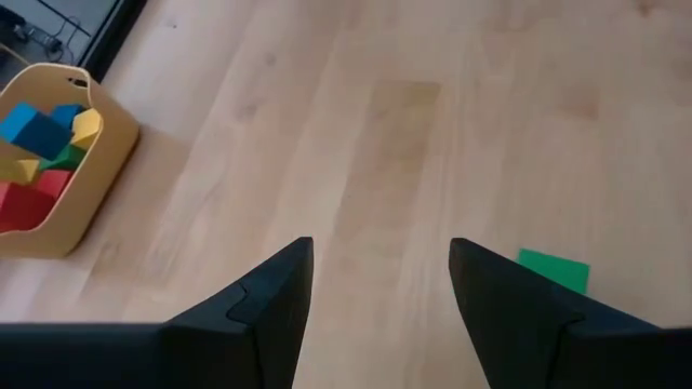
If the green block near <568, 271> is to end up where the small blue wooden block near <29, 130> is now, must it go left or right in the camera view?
Left
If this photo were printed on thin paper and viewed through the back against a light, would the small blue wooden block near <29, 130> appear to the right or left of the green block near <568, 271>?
Right
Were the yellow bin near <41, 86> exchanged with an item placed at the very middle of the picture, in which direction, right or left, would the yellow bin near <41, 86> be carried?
Right
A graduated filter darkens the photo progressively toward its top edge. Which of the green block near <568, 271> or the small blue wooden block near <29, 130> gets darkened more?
The small blue wooden block
